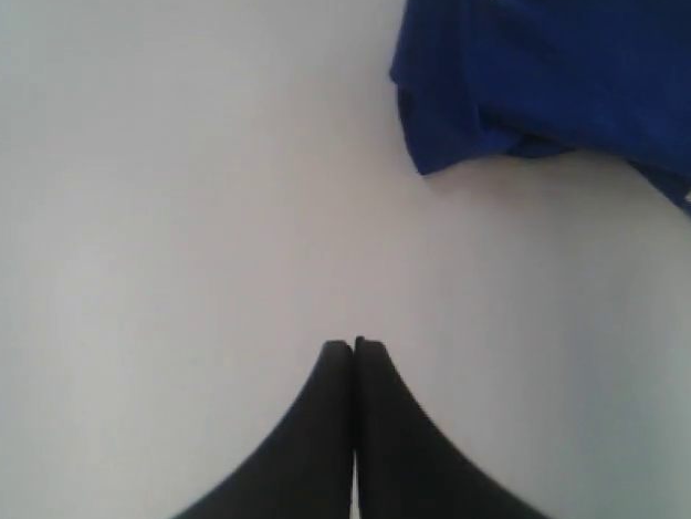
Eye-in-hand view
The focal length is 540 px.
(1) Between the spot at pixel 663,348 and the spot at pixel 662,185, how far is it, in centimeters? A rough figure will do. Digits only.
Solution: 9
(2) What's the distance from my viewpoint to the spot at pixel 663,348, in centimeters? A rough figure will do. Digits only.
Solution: 29
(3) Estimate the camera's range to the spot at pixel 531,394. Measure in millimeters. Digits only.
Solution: 286
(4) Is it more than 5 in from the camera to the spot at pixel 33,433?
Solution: yes
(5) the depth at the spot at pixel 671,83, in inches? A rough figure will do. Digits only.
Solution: 12
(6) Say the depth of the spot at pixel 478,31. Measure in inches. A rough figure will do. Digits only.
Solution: 12
